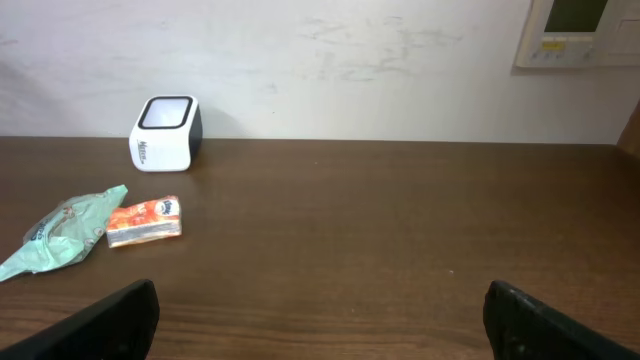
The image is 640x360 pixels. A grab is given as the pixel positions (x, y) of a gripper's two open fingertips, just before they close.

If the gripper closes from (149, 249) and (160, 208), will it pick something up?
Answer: Yes

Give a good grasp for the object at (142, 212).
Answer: [[104, 239], [187, 219]]

